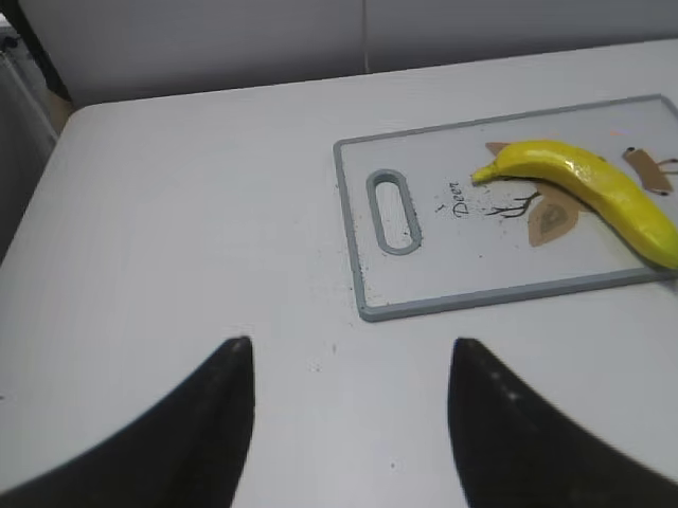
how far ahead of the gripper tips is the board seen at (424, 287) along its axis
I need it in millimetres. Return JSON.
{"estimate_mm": 296}

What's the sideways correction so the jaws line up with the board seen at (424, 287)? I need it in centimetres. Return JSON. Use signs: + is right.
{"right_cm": 6.5}

